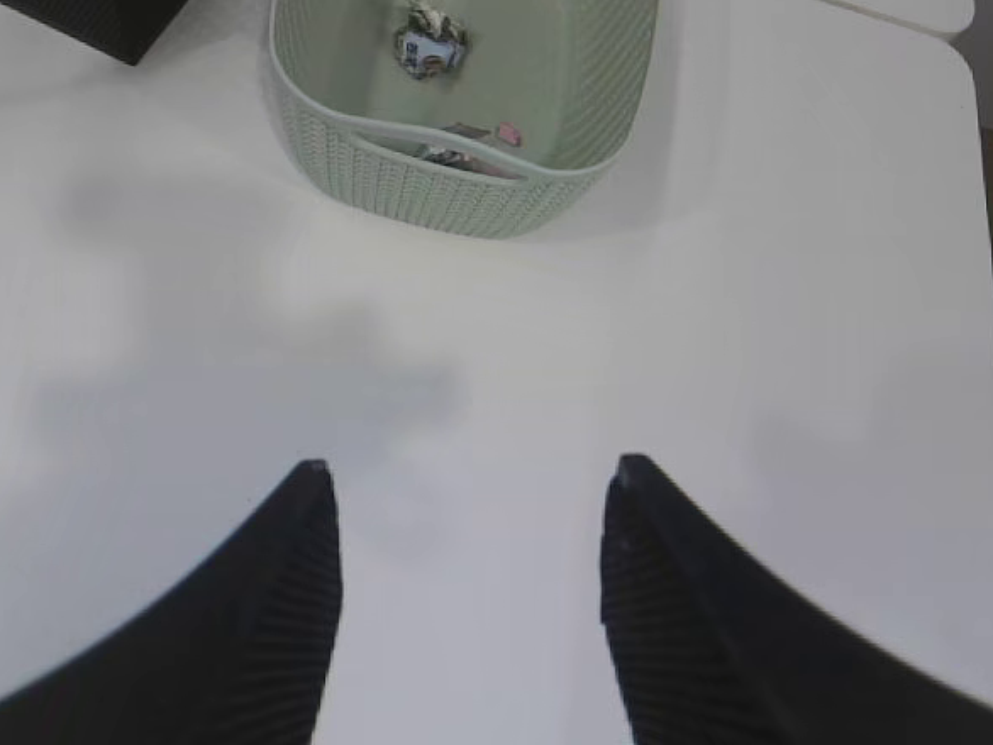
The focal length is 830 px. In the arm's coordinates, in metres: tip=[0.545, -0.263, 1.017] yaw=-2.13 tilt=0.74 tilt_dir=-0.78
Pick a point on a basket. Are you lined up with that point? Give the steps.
Basket: at (558, 7)
Spot straight below the gripper: (345, 528)
Gap right in the image ≈ 0.109 m
Gap up in the image ≈ 0.280 m
Image right, in the arm's axes = (cos(yaw), sin(yaw)) = (cos(-2.13), sin(-2.13)) = (-0.531, -0.848)
Image up, in the arm's axes = (-sin(yaw), cos(yaw)) = (0.848, -0.531)
Move = gap right × image right + gap up × image up = 0.109 × (-0.531, -0.848) + 0.280 × (0.848, -0.531) = (0.180, -0.241) m
New position = tip + move = (0.545, -0.263) + (0.180, -0.241) = (0.725, -0.504) m
Distance to move = √(0.180² + (-0.241)²) = 0.301 m
Lined up (within 0.02 m)? 0.301 ≥ 0.02, so no
